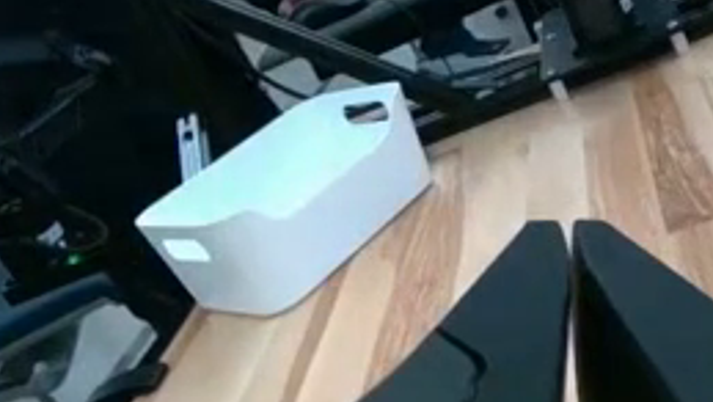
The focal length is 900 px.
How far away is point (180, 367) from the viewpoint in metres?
0.628

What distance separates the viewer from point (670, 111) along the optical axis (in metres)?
0.606

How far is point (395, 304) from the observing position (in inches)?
22.02

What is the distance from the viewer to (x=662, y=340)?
2.85 inches

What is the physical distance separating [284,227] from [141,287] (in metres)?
0.367

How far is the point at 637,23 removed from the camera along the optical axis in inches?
28.53

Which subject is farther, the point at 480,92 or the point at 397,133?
the point at 480,92

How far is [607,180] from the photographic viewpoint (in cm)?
56.5

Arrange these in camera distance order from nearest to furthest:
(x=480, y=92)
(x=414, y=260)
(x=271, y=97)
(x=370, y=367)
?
(x=370, y=367)
(x=414, y=260)
(x=480, y=92)
(x=271, y=97)

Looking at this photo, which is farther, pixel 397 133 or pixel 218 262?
pixel 397 133

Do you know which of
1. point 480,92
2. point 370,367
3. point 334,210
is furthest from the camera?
point 480,92

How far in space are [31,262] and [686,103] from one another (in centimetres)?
64.5

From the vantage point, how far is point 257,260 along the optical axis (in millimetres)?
612

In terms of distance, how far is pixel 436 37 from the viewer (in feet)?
3.784

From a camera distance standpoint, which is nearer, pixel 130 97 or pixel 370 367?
pixel 370 367

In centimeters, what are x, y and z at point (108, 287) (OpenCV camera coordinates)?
(-24.0, 8.3, 94.4)

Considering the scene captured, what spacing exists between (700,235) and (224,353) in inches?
12.59

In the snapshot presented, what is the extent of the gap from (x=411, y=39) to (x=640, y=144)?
1.981ft

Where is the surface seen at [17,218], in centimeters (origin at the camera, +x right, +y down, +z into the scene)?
(-32.5, 1.4, 93.4)

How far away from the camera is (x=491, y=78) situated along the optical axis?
796mm

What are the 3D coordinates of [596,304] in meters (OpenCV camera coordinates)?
(0.023, 0.010, 0.085)

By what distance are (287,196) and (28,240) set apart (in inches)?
12.42
